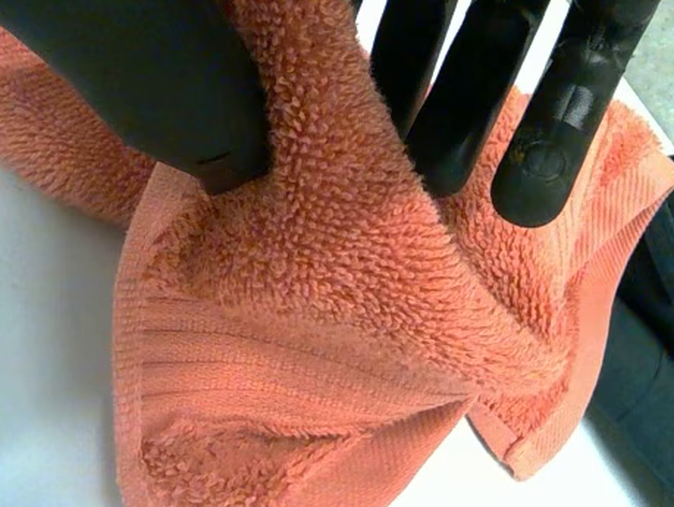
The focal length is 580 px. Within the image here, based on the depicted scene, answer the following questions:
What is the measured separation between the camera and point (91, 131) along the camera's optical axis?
0.468ft

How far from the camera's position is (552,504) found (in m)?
0.210

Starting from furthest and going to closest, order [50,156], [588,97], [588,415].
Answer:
1. [588,415]
2. [50,156]
3. [588,97]

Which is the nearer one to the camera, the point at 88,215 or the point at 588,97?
the point at 588,97

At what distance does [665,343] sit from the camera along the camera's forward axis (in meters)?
0.250

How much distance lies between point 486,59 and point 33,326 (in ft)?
0.374

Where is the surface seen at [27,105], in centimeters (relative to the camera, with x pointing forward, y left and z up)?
(13.8, 7.5, 3.6)

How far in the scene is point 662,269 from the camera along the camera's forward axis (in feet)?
0.807

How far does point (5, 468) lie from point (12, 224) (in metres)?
0.052

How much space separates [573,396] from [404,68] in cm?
13.3

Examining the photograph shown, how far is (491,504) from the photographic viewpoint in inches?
7.54

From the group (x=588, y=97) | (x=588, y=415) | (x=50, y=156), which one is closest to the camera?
(x=588, y=97)

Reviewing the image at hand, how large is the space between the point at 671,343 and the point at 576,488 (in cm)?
7.7

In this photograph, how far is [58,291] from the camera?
134 millimetres

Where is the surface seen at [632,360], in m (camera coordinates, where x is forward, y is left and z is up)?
(0.238, -0.122, -0.044)

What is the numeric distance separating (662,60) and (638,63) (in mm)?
23

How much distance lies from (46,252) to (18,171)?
21 millimetres

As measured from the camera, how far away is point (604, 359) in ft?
0.778

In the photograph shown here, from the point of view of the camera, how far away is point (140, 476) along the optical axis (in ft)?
0.404

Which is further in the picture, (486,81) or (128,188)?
(128,188)

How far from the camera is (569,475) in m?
0.221

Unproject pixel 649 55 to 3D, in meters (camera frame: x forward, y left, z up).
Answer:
(0.559, -0.316, 0.200)
